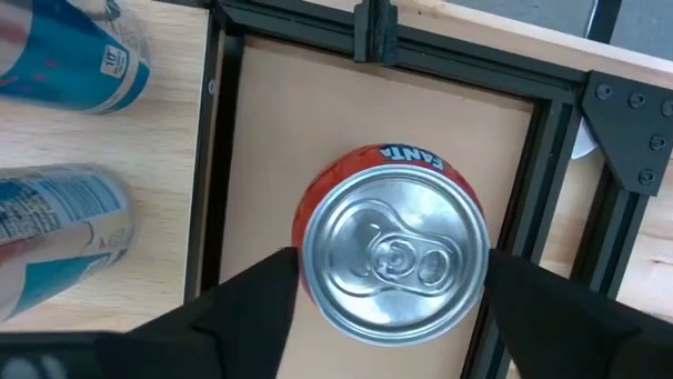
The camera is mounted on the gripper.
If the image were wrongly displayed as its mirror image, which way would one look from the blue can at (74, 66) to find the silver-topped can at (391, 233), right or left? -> left
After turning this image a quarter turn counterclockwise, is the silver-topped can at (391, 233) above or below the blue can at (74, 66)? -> above
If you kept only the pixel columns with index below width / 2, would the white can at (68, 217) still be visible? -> yes
